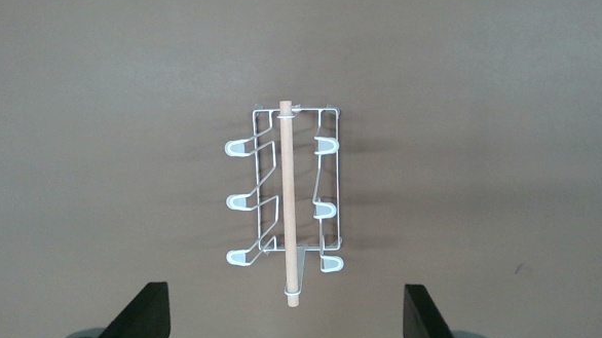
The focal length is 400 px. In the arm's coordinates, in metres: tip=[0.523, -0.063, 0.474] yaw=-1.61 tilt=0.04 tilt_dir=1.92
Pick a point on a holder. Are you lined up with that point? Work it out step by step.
Holder: pixel (326, 211)
Spot straight below the gripper: (316, 165)
Gap right in the picture ≈ 0.015 m
Gap up in the picture ≈ -0.036 m
Picture right, in the arm's axes = (cos(yaw), sin(yaw)) = (cos(-1.61), sin(-1.61)) = (-0.039, -0.999)
Picture up, in the arm's axes = (-sin(yaw), cos(yaw)) = (0.999, -0.039)
Move = gap right * picture right + gap up * picture up = 0.015 * (-0.039, -0.999) + (-0.036) * (0.999, -0.039) = (-0.037, -0.014) m
Goal = tip + move = (0.523, -0.063) + (-0.037, -0.014) = (0.486, -0.077) m
Distance to move = sqrt((-0.037)^2 + (-0.014)^2) = 0.040 m
Lined up (within 0.02 m)? 0.040 >= 0.02, so no
